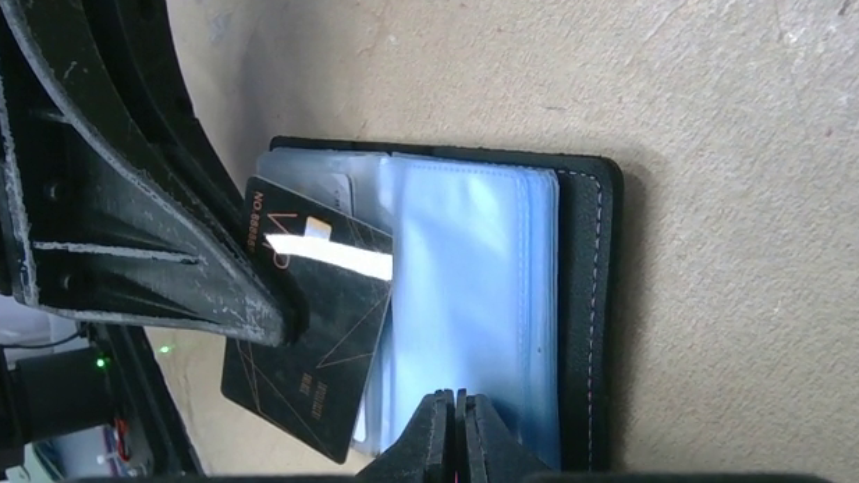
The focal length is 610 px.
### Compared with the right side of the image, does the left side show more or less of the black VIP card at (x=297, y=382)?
more

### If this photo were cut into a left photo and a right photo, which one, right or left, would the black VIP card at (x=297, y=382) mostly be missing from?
right

